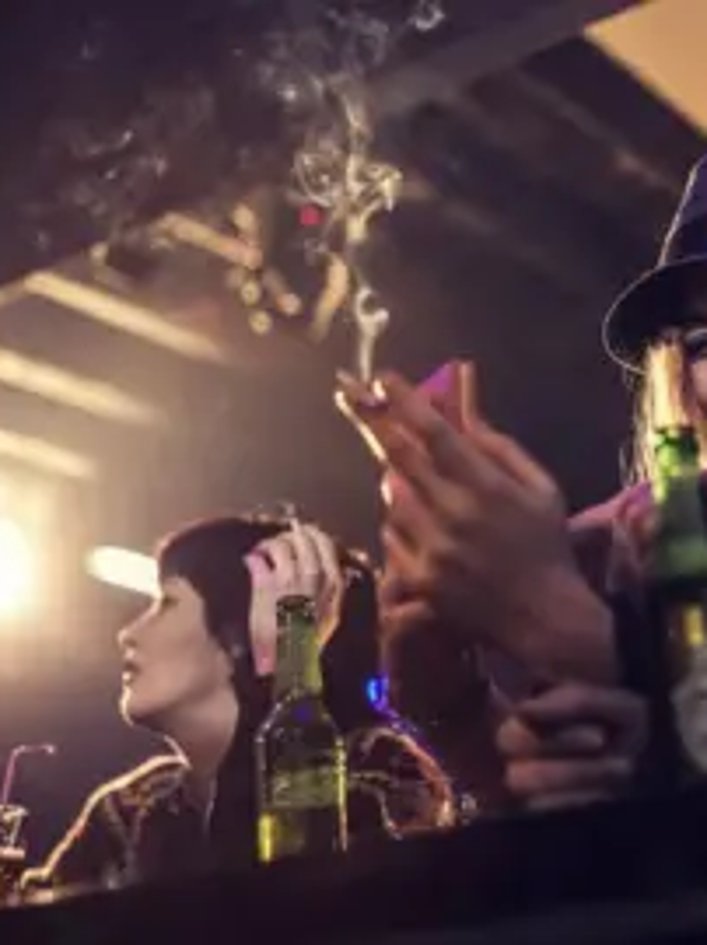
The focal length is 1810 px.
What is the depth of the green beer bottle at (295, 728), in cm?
186.3
